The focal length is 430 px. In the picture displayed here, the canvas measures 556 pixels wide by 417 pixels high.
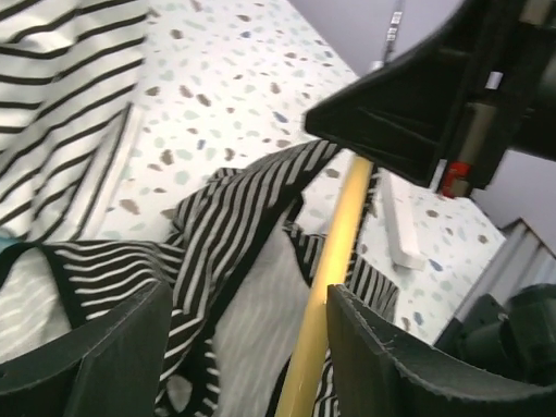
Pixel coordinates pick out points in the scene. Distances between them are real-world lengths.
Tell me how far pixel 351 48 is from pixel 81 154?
1.741 ft

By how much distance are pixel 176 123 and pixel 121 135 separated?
0.233ft

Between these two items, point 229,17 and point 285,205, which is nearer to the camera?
point 285,205

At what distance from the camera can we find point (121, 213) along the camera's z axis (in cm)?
39.0

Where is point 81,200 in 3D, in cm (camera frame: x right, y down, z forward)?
(-17.5, -0.7, 37.4)

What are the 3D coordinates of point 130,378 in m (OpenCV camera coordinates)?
(-0.037, 0.042, 0.102)

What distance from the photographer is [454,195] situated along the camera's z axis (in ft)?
0.667

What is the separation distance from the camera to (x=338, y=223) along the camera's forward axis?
0.624 ft

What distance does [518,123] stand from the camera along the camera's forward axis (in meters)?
0.174

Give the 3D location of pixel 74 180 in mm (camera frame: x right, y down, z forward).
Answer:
(-174, -24, 360)

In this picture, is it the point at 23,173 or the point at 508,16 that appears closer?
the point at 508,16

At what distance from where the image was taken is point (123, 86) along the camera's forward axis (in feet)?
1.324

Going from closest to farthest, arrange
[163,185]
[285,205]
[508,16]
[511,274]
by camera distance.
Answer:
[508,16], [285,205], [163,185], [511,274]

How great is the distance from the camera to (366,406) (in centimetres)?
9.0

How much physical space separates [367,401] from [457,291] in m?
0.494

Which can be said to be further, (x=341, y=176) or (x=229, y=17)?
(x=229, y=17)

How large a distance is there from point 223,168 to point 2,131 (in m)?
0.196

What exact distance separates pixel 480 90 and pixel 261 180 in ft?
0.581

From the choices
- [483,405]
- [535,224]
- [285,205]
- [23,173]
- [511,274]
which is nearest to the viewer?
[483,405]

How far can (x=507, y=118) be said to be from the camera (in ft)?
0.574

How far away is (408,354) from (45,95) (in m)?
0.315

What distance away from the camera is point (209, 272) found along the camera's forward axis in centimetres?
27.9

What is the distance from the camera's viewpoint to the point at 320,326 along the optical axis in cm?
15.8
